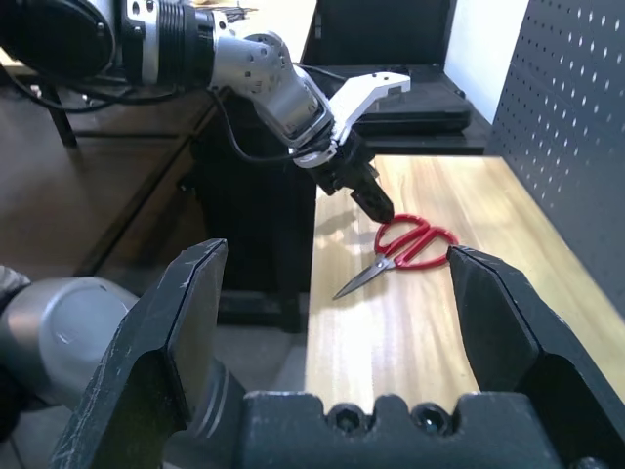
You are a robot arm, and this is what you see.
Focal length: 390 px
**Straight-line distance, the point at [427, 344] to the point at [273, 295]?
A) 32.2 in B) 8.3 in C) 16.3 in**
A

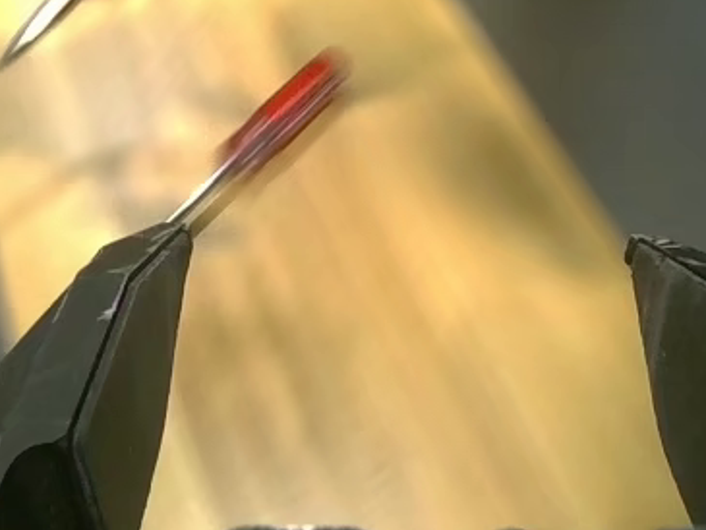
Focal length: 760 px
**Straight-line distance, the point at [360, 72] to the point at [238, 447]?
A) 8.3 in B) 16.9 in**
A

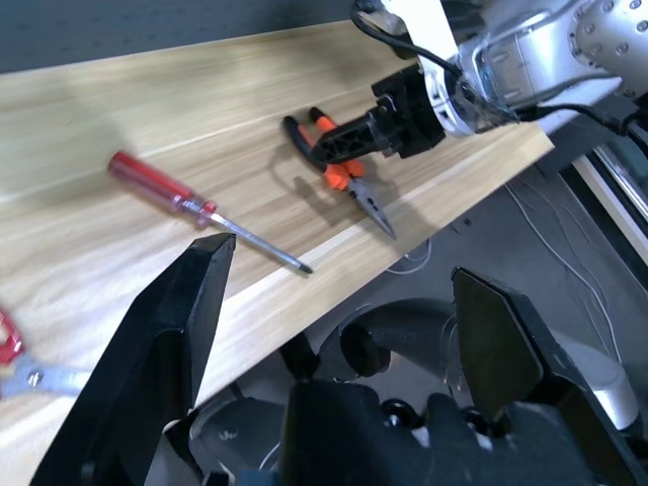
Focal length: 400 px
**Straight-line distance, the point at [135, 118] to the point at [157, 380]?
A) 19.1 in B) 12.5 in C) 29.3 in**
B

